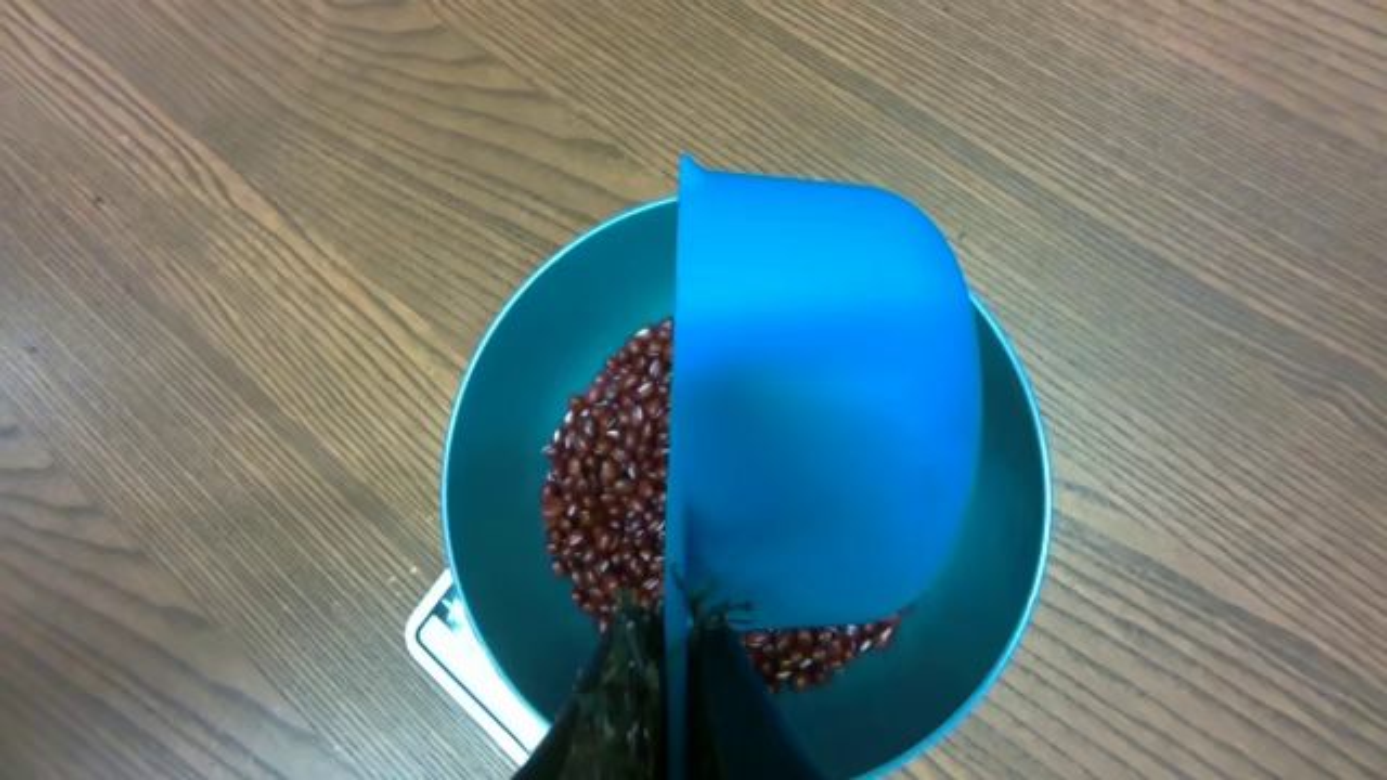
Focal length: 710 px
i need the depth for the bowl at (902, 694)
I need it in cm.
The depth is 20.2 centimeters.
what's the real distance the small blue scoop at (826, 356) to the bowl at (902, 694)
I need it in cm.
Roughly 14.5 centimeters in a straight line.
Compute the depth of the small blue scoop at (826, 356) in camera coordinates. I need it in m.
Somewhere near 0.099 meters.
